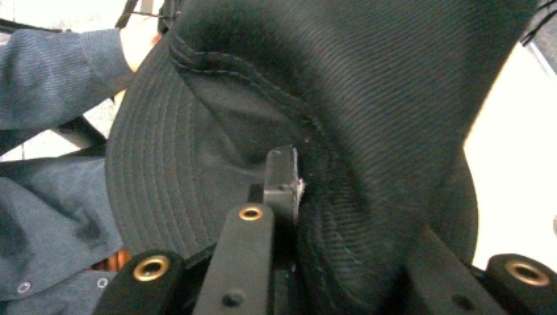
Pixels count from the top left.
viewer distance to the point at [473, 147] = 380 mm
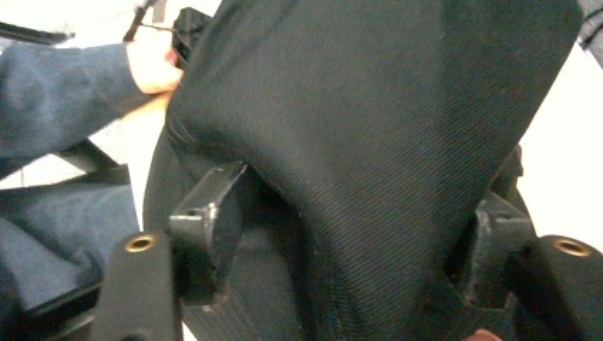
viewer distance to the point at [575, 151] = 360 mm
